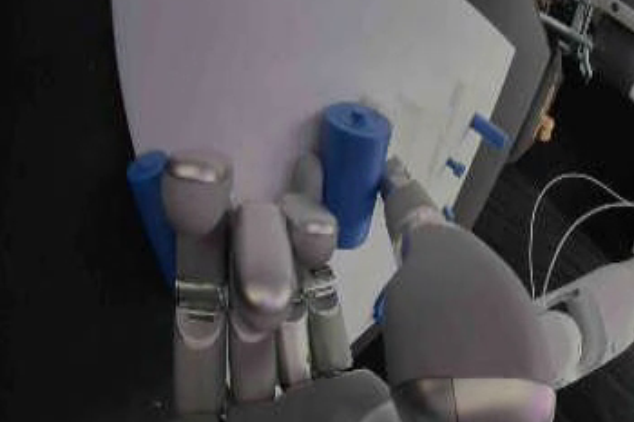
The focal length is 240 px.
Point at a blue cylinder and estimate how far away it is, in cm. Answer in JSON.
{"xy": [354, 138], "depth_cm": 10.4}
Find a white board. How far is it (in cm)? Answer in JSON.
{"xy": [241, 15], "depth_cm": 6.4}
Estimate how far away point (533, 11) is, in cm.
23.9
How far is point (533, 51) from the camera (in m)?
0.326
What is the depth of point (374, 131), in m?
0.108
